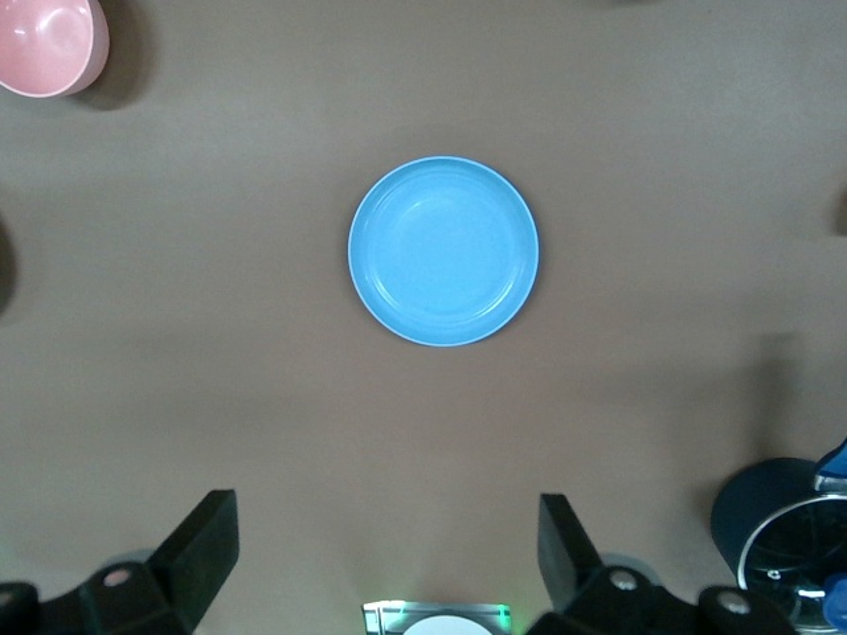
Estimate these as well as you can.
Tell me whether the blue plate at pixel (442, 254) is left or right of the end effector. Easy: right.
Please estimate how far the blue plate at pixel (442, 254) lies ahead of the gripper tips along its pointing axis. 402 mm or so.
